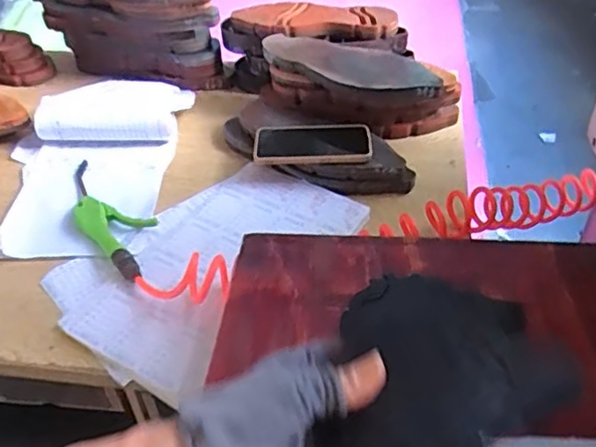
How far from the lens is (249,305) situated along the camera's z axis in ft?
1.923

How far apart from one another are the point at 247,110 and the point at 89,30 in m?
0.336

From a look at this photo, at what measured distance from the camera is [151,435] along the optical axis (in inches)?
12.70

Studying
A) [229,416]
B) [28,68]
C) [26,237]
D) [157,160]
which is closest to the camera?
[229,416]

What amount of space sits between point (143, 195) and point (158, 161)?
3.42 inches

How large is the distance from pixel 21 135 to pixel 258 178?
1.265ft

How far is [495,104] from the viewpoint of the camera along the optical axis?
7.830ft

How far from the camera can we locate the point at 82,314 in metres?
0.683

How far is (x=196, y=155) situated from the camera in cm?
93.3

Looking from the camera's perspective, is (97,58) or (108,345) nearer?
(108,345)

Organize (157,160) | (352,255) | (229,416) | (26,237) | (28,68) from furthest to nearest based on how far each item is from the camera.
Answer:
(28,68) > (157,160) > (26,237) > (352,255) > (229,416)

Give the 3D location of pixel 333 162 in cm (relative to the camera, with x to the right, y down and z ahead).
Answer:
(4.9, -8.5, 81.8)

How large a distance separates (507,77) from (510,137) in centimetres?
47.9

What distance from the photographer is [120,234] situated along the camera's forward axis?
2.572 ft

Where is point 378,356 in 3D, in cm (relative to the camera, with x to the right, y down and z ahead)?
(4.6, 7.6, 33.5)

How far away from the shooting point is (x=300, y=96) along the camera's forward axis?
94.0 centimetres

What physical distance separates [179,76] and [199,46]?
0.222ft

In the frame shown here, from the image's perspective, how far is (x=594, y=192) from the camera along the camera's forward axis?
2.848 ft

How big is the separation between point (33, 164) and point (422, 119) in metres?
0.587

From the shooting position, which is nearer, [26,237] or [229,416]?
[229,416]

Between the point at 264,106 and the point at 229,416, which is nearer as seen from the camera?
the point at 229,416

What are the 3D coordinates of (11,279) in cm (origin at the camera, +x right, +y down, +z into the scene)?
(-34.8, 6.8, 74.5)

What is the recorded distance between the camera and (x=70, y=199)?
846mm
